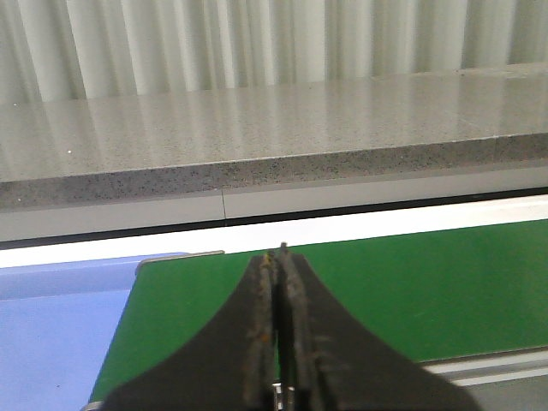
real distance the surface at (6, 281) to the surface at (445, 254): 17.3 in.
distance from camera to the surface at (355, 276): 13.4 in.
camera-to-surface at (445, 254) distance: 14.2 in.
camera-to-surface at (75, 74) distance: 41.0 in.
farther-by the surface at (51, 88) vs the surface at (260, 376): 38.5 in.
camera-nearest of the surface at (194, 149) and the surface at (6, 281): The surface at (6, 281).
